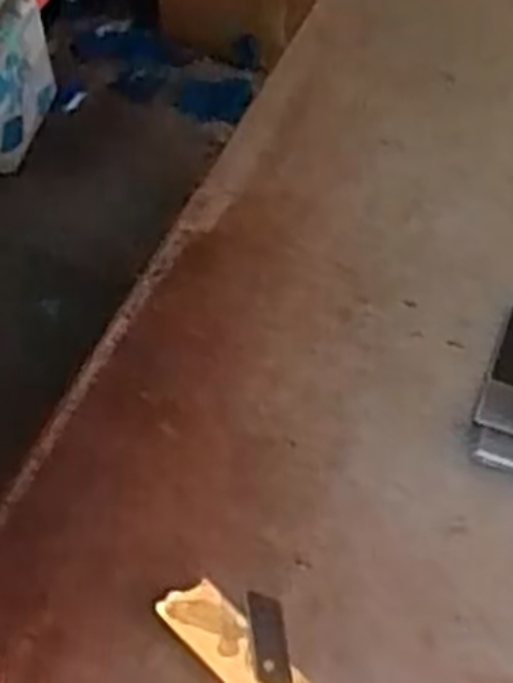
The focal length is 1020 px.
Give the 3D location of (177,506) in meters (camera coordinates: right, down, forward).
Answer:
(-0.040, 0.085, 0.544)

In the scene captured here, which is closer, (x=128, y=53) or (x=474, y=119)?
(x=474, y=119)

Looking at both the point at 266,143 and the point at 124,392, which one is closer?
the point at 124,392

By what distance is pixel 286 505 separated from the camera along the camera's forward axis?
1.794ft

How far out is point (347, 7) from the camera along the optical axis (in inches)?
28.13

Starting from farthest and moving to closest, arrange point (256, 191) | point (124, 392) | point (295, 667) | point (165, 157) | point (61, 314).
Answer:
point (165, 157)
point (61, 314)
point (256, 191)
point (124, 392)
point (295, 667)

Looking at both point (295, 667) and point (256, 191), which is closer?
point (295, 667)

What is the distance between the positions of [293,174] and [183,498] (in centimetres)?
21.8

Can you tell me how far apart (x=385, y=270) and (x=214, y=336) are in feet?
0.372

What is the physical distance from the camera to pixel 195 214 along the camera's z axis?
625 millimetres

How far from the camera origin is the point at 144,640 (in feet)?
1.694

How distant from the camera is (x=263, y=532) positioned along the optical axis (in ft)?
1.768

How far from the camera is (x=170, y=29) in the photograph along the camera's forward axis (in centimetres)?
161.4

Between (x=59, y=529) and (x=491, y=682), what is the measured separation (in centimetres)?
22.6

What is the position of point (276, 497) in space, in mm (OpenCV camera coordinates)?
(11, 81, 549)

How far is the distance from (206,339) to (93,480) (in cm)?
10.1

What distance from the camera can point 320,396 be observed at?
577mm

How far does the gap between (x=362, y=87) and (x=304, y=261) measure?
0.148 m

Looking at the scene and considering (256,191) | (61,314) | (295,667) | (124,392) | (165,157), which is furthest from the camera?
(165,157)

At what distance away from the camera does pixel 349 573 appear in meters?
0.532

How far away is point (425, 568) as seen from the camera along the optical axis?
1.750 ft

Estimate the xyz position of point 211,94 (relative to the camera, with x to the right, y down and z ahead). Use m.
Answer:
(-0.073, -0.397, 1.607)

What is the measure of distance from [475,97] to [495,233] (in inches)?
4.57
